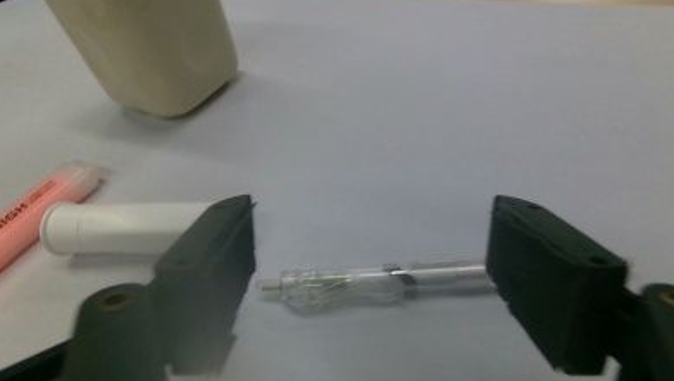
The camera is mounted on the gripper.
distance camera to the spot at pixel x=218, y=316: 7.3 cm
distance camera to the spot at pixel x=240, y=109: 26.4 cm
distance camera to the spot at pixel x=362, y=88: 26.5 cm
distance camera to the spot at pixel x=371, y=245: 17.3 cm
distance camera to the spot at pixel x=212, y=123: 25.7 cm
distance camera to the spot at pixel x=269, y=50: 32.1 cm
